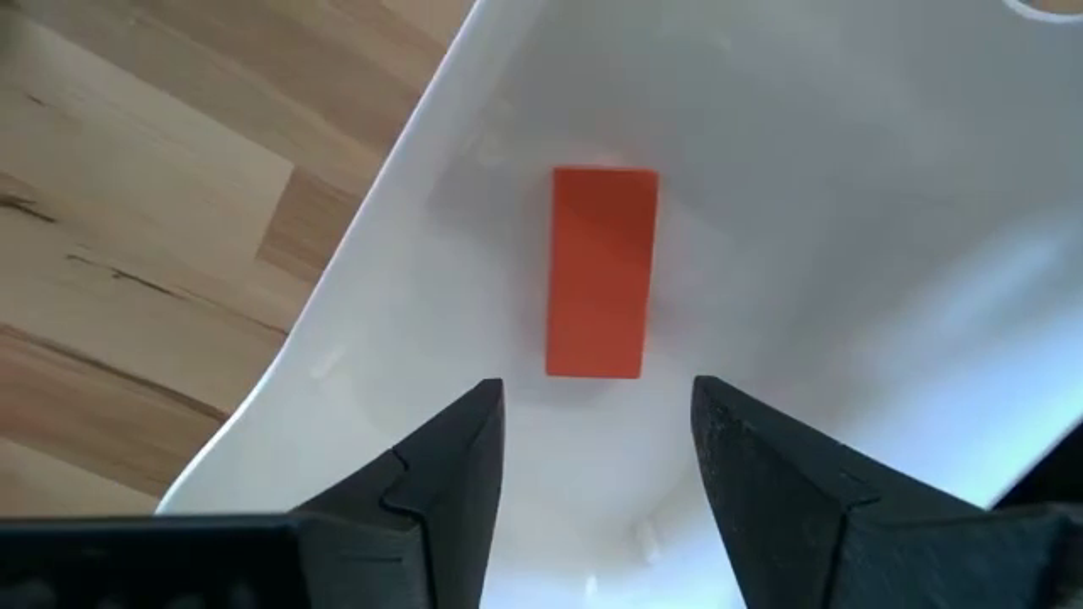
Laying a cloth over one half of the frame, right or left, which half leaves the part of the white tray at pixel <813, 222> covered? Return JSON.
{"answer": "right"}
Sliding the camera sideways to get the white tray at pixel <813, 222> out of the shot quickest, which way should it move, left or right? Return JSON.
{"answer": "left"}
